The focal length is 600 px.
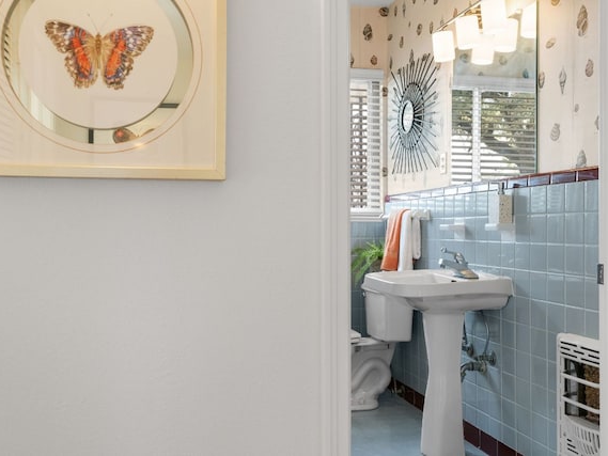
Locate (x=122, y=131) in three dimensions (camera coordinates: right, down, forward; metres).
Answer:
(-0.38, -0.20, 1.26)

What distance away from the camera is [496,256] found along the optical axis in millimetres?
2956

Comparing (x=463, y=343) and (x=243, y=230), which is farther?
(x=463, y=343)

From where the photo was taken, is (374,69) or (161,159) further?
(374,69)

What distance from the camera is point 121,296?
4.18 feet

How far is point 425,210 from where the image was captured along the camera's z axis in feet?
12.2

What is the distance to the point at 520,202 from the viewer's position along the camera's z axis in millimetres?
2730

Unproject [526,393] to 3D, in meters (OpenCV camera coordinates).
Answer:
(0.99, 0.74, 2.71)

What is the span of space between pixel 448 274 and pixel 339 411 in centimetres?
193

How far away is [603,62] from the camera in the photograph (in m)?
1.69

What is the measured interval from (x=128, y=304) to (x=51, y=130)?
1.29 feet

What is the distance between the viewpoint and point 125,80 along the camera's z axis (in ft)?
4.12

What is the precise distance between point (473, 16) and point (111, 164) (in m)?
2.46

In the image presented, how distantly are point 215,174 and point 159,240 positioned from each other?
0.19 metres

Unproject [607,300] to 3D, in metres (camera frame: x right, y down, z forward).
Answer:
(0.84, 0.20, 1.68)

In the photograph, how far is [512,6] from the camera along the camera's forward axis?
287 centimetres

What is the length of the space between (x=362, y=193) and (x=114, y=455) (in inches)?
132

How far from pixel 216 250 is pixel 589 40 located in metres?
1.79

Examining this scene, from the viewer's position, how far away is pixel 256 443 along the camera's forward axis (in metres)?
1.35

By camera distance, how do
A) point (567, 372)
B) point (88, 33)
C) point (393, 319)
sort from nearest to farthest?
1. point (88, 33)
2. point (567, 372)
3. point (393, 319)

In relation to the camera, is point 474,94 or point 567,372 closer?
point 567,372

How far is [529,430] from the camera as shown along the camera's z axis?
2689 mm

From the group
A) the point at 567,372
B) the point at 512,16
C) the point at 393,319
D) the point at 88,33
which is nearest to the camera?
the point at 88,33
